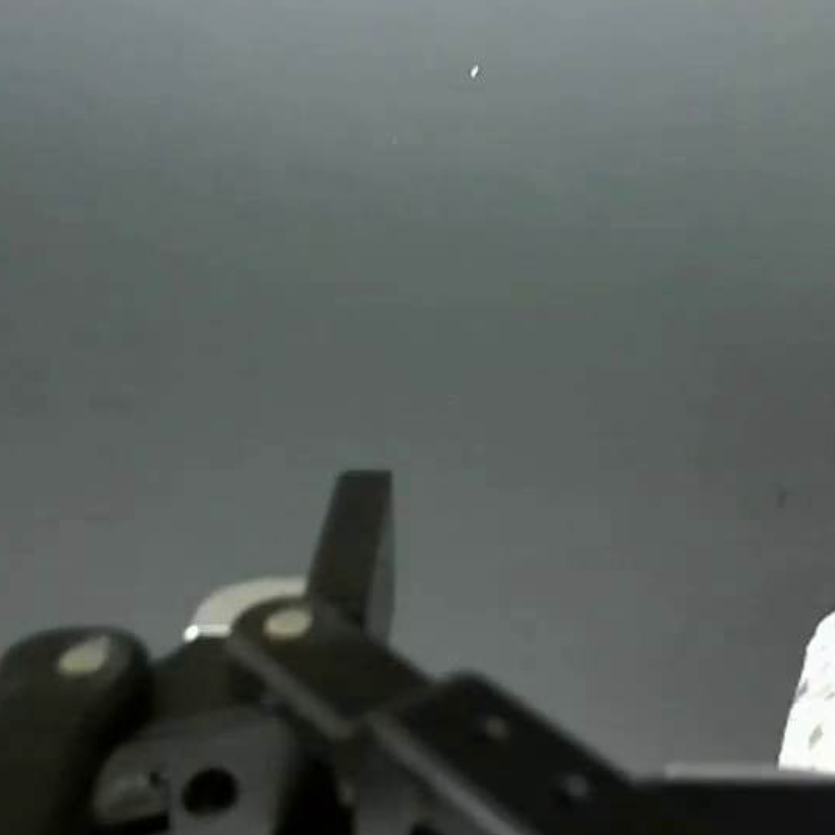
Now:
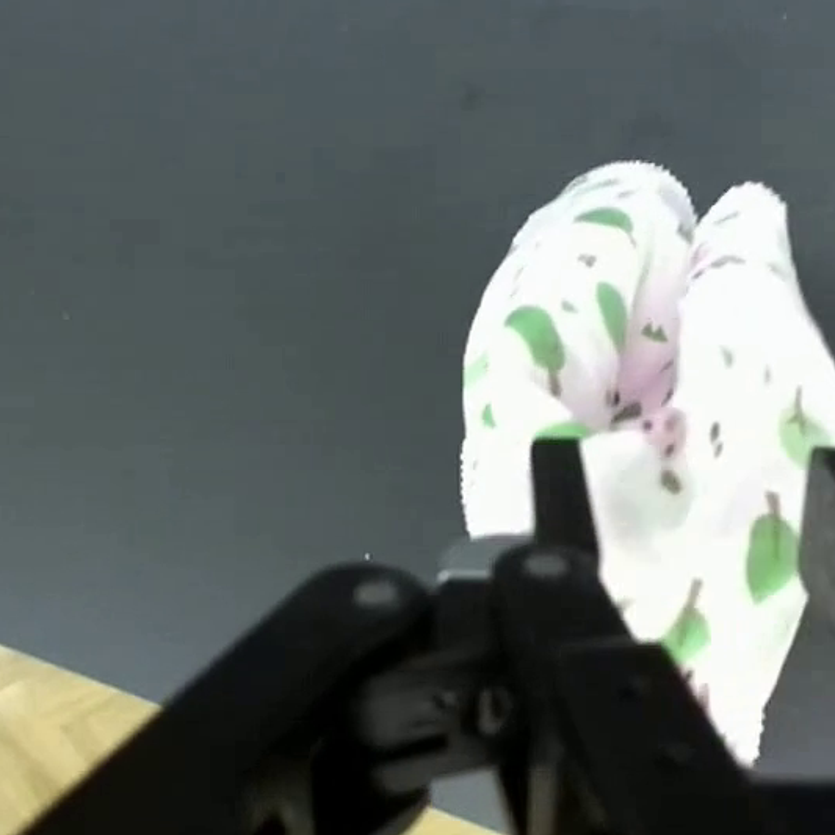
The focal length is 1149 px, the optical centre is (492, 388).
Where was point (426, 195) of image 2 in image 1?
[752, 564]
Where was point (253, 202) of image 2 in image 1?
[605, 568]
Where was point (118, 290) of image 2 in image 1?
[498, 632]
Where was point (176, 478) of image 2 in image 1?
hidden
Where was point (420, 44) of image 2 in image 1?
[740, 450]
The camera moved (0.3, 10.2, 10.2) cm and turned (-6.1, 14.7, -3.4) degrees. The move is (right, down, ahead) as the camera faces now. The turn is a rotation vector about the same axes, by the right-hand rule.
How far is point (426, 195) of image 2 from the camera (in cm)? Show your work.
In image 1: (752, 564)
Lens distortion: small
Without the rotation = (752, 564) rotated by (6.1, -14.7, 3.4) degrees = (445, 443)
Disparity in y = 443 - 195 = 248 px
Pixels from centre = 443 - 388 = 55 px
Depth = (focal length * move down - pixels from centre * move ahead) / disparity = (1149 * 10.2 - 55 * 10.2) / 248 = (11719.8 - 561) / 248 = 11158.8 / 248 = 45.0 cm
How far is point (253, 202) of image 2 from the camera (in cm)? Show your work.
In image 1: (605, 568)
Lens distortion: small
Without the rotation = (605, 568) rotated by (6.1, -14.7, 3.4) degrees = (301, 442)
Disparity in y = 442 - 202 = 240 px
Pixels from centre = 442 - 388 = 54 px
Depth = (focal length * move down - pixels from centre * move ahead) / disparity = (1149 * 10.2 - 54 * 10.2) / 240 = (11719.8 - 550.8) / 240 = 11169 / 240 = 46.5 cm
